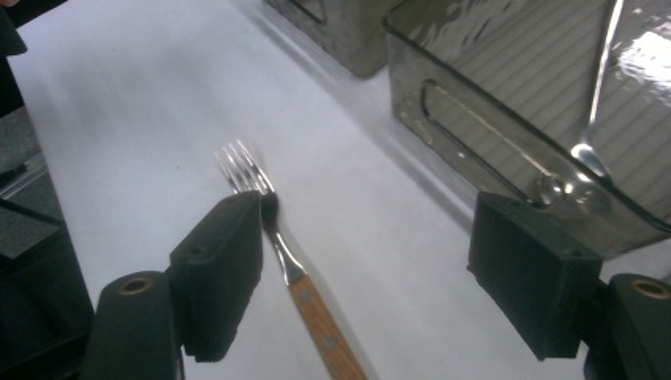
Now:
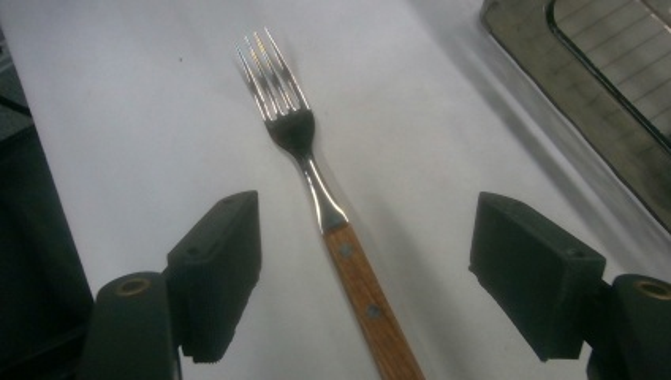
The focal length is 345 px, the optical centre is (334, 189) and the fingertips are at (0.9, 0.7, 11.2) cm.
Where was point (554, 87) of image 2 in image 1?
[448, 156]
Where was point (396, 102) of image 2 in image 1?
[338, 179]
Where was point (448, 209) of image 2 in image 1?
[384, 255]
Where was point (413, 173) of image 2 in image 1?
[355, 230]
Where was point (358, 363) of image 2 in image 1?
out of view
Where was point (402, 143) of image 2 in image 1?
[345, 209]
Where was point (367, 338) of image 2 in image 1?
[327, 364]
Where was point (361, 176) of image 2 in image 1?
[316, 238]
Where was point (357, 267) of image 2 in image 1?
[314, 308]
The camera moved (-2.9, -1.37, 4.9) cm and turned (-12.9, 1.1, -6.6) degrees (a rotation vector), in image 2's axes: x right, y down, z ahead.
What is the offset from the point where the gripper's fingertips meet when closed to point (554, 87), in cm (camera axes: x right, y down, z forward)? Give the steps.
In image 1: (448, 156)
Lens distortion: small
With the camera's turn undone = (448, 156) rotated by (12.9, -1.1, 6.6) degrees = (453, 89)
Disparity in x = 453 − 554 = -101 px
Pixels from centre = 453 − 334 = 119 px
Depth = (focal length × move right − pixels from centre × move ahead) ÷ disparity = (345 × (-2.9) − 119 × 4.9) ÷ (-101) = (-1000.5 − 583.1) ÷ (-101) = -1583.6 ÷ (-101) = 15.7 cm
Right of the camera = (x − centre x) × depth ÷ focal length = (554 − 334) × 15.7 ÷ 345 = 10.0 cm
Down from the camera = (y − centre y) × depth ÷ focal length = (87 − 189) × 15.7 ÷ 345 = -4.6 cm
Offset = (right, down, depth) − fingertips = (10.0, -4.6, 15.7) − (0.9, 0.7, 11.2) = (9.1, -5.3, 4.5) cm
Between the fingers? no
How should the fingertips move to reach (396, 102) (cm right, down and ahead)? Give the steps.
In image 1: (338, 179)
Lens distortion: small
With the camera's turn undone = (338, 179) rotated by (12.9, -1.1, 6.6) degrees = (337, 100)
Disparity in x = 337 − 396 = -59 px
Pixels from centre = 337 − 334 = 3 px
Depth = (focal length × move right − pixels from centre × move ahead) ÷ disparity = (345 × (-2.9) − 3 × 4.9) ÷ (-59) = (-1000.5 − 14.7) ÷ (-59) = -1015.2 ÷ (-59) = 17.2 cm
Right of the camera = (x − centre x) × depth ÷ focal length = (396 − 334) × 17.2 ÷ 345 = 3.1 cm
Down from the camera = (y − centre y) × depth ÷ focal length = (102 − 189) × 17.2 ÷ 345 = -4.3 cm
Offset = (right, down, depth) − fingertips = (3.1, -4.3, 17.2) − (0.9, 0.7, 11.2) = (2.2, -5.0, 6.0) cm
Between the fingers? no
